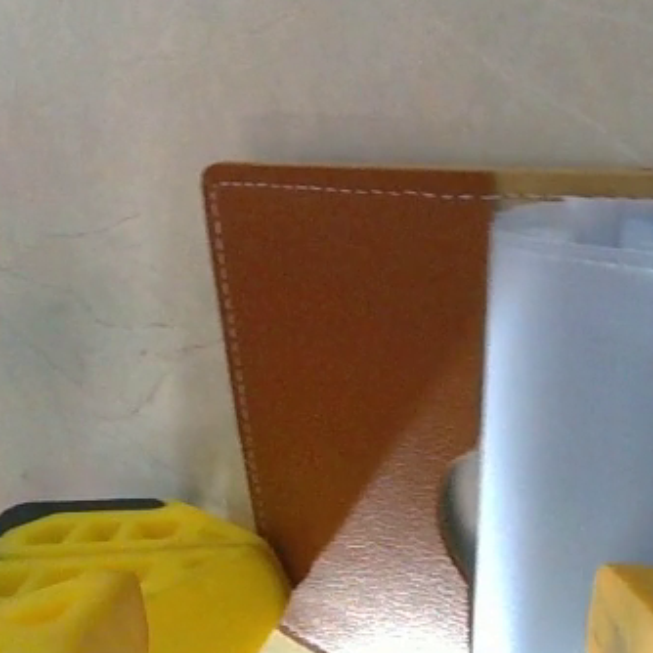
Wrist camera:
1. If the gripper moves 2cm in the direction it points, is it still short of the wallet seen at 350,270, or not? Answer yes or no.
Yes.
